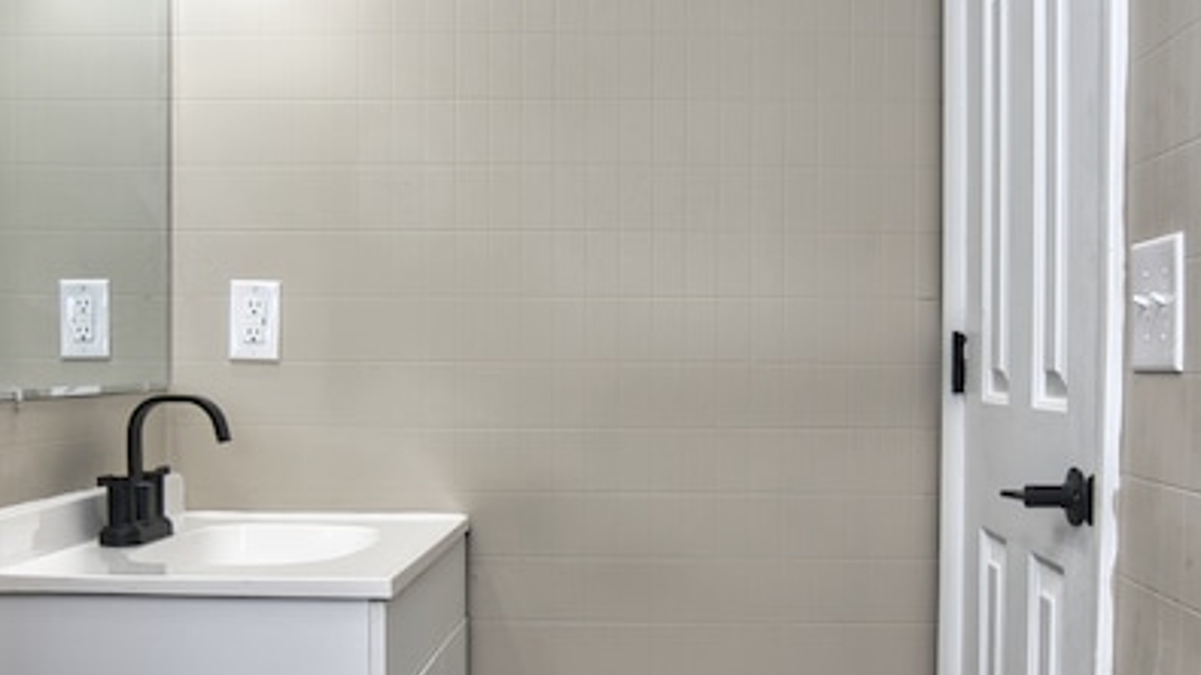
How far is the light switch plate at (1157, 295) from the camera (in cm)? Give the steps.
Endpoints: (1157, 236), (1156, 375)
Physical span ≈ 13.6 cm
Span in pixels = sqrt((1157 - 1156)^2 + (375 - 236)^2) = 139 px
Focal length ≈ 1210 px
Depth = focal length * physical span / span in pixels = 1210 * 13.6 / 139 = 118.4 cm
